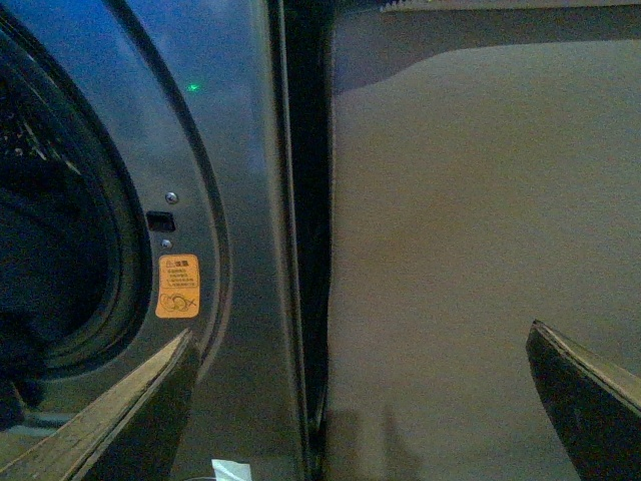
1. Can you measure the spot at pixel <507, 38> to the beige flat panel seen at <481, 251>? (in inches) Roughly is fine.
Roughly 5 inches in a straight line.
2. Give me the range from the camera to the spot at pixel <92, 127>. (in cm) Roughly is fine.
It's about 23 centimeters away.
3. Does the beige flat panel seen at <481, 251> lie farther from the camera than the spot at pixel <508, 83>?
Yes.
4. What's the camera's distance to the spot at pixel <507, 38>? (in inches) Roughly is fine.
8 inches or so.
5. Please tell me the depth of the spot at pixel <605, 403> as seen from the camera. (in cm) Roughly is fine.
7 centimeters, roughly.
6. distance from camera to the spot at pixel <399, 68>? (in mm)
Its depth is about 213 millimeters.
